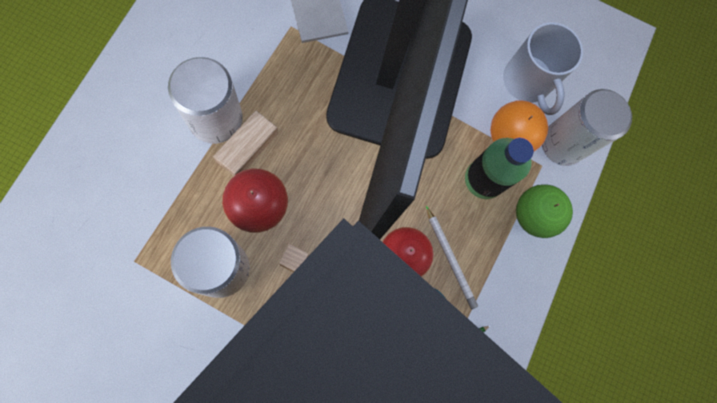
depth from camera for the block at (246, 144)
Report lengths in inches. 27.9 in
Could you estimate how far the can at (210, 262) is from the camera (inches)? 23.2 in
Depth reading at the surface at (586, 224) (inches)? 57.4 in
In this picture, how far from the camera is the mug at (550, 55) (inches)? 30.5 in
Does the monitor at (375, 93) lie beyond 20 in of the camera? Yes
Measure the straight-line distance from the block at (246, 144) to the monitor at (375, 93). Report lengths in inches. 7.6 in
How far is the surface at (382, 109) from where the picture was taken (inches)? 29.6 in
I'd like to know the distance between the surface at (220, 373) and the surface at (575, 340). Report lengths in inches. 53.3 in
